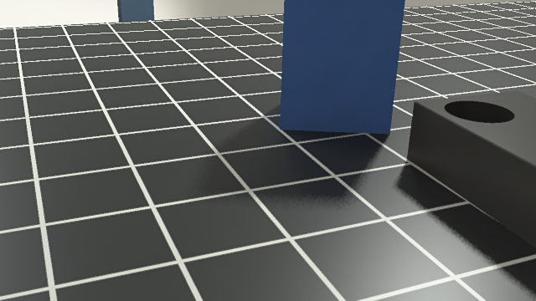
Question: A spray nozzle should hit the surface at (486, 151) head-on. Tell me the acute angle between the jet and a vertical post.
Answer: 90 degrees

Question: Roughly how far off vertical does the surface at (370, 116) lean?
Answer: 0 degrees

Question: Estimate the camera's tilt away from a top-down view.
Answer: 67 degrees

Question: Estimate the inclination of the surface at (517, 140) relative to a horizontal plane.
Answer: 0 degrees

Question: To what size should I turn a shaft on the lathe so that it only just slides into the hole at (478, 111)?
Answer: 31 mm

